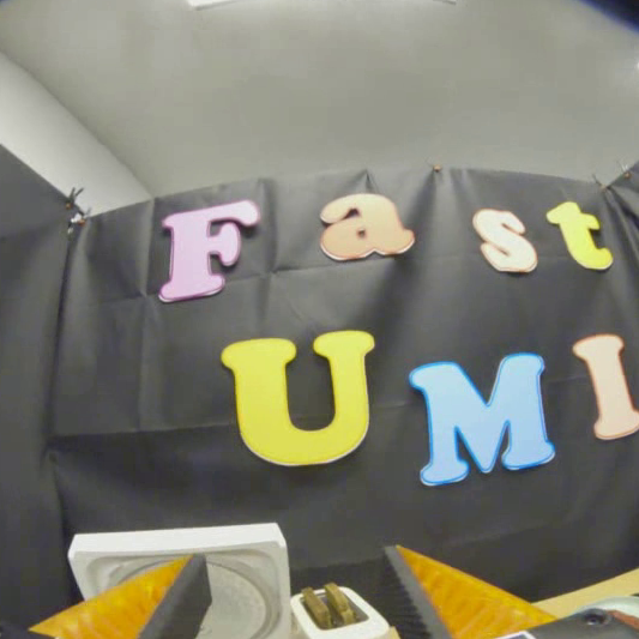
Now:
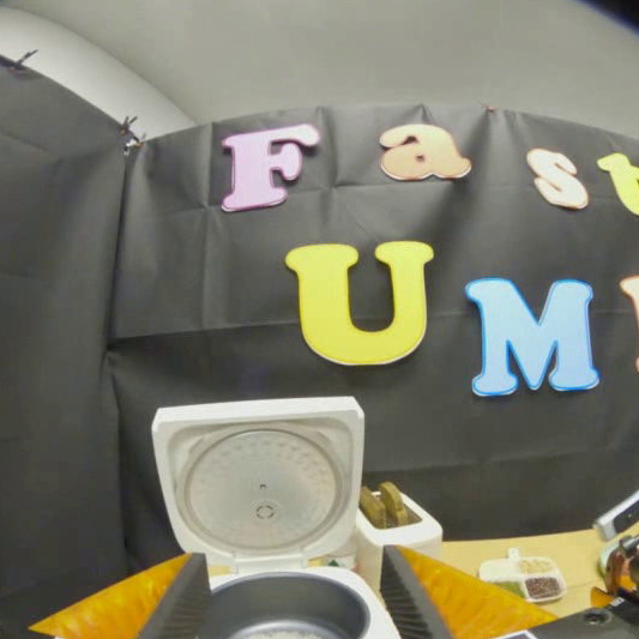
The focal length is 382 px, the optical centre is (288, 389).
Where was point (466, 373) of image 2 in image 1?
[414, 464]
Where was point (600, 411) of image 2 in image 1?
[557, 483]
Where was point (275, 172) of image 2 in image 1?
[213, 256]
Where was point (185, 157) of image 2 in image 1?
[126, 238]
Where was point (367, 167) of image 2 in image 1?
[307, 247]
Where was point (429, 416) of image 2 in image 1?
[377, 509]
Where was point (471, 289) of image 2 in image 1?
[416, 377]
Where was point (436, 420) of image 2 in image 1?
[385, 512]
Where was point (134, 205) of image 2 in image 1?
[74, 291]
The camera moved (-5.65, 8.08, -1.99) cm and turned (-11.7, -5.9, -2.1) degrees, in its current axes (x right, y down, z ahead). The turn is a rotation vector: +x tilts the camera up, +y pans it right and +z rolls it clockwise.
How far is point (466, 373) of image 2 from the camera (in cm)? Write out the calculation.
In image 1: (414, 464)
Lens distortion: too large to triangulate
Depth ~ 85.1 cm
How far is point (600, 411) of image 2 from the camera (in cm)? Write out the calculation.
In image 1: (557, 483)
Lens distortion: too large to triangulate
Depth ~ 76.1 cm
